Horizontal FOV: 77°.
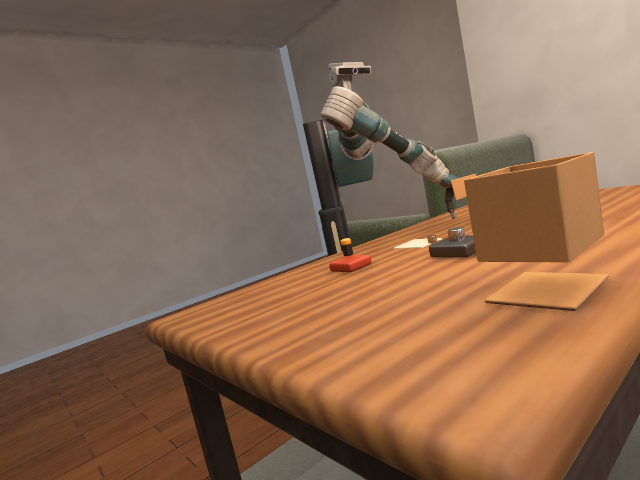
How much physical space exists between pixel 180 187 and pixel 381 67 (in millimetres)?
2827

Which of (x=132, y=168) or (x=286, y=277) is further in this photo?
(x=132, y=168)

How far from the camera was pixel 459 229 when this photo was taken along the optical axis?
0.910 m

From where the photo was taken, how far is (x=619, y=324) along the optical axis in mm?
450

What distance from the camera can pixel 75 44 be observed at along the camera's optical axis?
4.389 m

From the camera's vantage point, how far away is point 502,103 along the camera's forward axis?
3.074 m

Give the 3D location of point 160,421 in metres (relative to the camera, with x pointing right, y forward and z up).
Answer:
(-0.853, 2.165, -0.971)

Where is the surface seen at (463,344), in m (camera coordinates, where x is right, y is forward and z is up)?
(0.170, 0.479, -0.124)

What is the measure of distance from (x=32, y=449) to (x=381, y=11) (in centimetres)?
489.1

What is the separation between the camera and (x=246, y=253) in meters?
5.625

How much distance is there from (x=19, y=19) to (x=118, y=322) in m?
3.169

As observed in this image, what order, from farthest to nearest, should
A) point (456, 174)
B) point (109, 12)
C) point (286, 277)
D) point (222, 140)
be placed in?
point (222, 140), point (109, 12), point (456, 174), point (286, 277)

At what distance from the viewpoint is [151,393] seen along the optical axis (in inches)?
100.16

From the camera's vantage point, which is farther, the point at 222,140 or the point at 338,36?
the point at 222,140

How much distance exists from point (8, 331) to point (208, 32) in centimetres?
399.8

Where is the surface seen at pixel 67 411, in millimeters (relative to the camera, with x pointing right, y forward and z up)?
(-1589, 2549, -1079)

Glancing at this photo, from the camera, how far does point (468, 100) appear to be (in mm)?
4028

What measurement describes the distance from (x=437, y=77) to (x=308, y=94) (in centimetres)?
208.3

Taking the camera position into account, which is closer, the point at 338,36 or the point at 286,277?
the point at 286,277

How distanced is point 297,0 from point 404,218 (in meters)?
3.513

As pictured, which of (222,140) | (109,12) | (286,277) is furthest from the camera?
(222,140)

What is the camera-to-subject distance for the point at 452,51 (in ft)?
13.211

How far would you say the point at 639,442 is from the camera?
1304 millimetres
